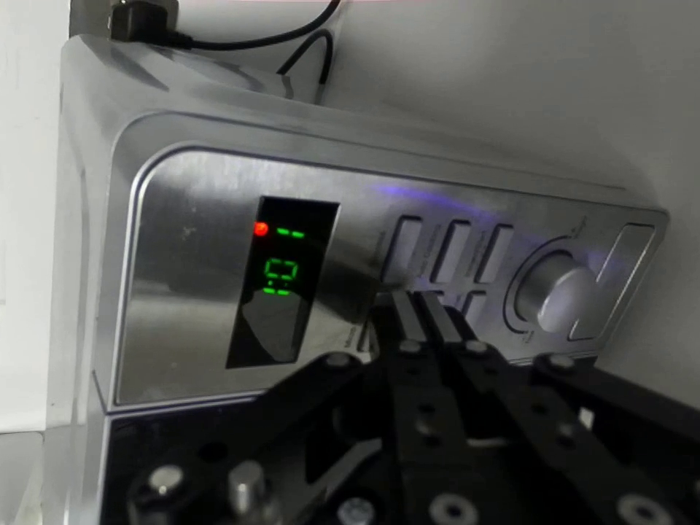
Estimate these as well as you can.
* **the spot at <278, 49> distance from viewpoint:** 51.5 cm.
* **the spot at <547, 73> distance from viewpoint:** 31.3 cm.
* **the spot at <380, 39> distance from viewpoint:** 47.0 cm.
* **the spot at <142, 281> distance from viewpoint:** 13.2 cm.
* **the spot at <620, 176> distance from viewpoint:** 27.3 cm.
* **the spot at <211, 225> distance from viewpoint:** 13.5 cm.
